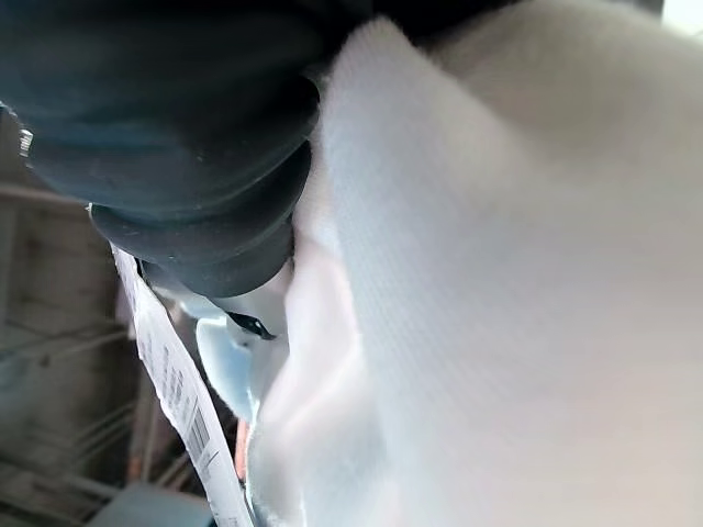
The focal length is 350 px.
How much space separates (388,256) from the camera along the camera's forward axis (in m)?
0.061

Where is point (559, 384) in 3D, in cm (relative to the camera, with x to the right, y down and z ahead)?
(3.5, 1.6, 5.5)

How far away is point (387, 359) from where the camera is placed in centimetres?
6.5

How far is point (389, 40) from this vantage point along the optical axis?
5.5cm

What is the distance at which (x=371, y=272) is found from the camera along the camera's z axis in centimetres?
6.4

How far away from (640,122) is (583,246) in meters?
0.024

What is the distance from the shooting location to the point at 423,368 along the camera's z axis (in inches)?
2.39

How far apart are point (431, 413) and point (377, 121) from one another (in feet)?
0.164

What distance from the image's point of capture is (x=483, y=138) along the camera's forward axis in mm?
56

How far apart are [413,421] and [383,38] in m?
0.064

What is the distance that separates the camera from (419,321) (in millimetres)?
60

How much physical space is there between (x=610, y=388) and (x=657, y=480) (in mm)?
15

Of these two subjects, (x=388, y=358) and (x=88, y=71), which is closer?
(x=88, y=71)

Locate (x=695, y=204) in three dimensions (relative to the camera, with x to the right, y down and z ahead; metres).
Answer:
(0.058, -0.012, 0.055)

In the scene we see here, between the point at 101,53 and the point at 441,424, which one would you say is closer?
the point at 101,53

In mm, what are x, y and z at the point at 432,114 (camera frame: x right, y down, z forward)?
(15, -26, 55)

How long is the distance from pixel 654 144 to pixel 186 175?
0.244 ft

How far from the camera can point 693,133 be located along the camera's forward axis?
0.181 feet

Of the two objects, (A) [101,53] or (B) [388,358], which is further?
(B) [388,358]

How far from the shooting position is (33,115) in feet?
0.146

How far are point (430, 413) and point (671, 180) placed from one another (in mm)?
55
